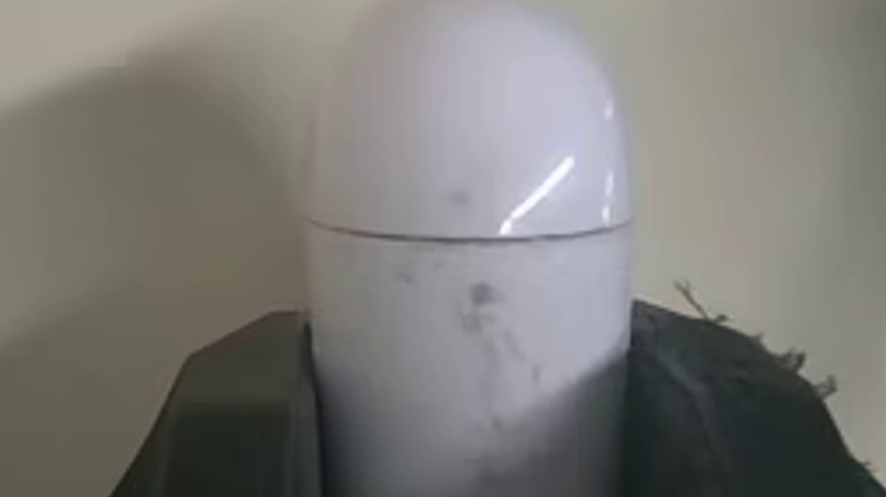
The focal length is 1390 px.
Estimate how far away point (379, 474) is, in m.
0.083
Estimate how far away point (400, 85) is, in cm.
8.3
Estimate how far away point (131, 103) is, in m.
0.125
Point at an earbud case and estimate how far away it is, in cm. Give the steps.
Pixel: (464, 313)
Edge pixels: (313, 327), (628, 327)
Size in the image = 628 − 313 = 315 px
Actual size ≈ 1.9 cm
Depth = focal length × actual size / size in the image = 1390 × 1.9 / 315 = 8.4 cm
